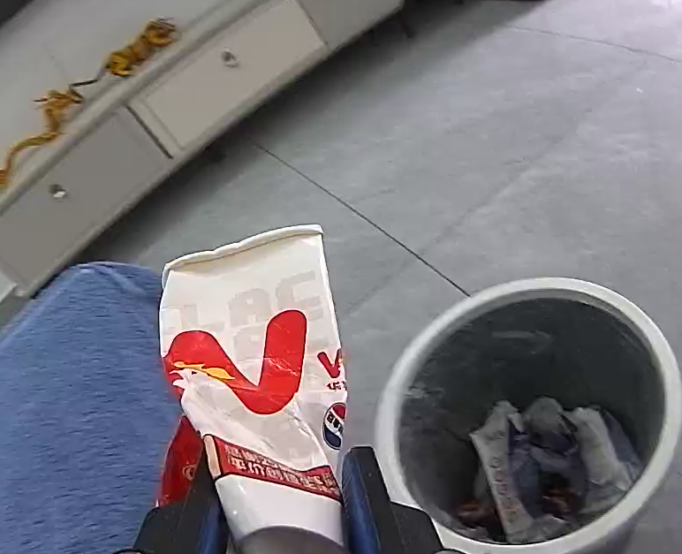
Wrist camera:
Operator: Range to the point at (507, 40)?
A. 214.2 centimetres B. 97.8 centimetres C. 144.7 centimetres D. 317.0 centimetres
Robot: C. 144.7 centimetres
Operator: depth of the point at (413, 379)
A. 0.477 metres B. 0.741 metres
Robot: A. 0.477 metres
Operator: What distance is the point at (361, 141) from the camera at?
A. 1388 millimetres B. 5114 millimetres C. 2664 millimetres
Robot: A. 1388 millimetres
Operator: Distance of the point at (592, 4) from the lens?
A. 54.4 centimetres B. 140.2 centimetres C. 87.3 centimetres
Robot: B. 140.2 centimetres
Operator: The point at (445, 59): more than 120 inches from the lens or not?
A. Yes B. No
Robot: B. No
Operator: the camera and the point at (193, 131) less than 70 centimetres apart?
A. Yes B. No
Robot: B. No
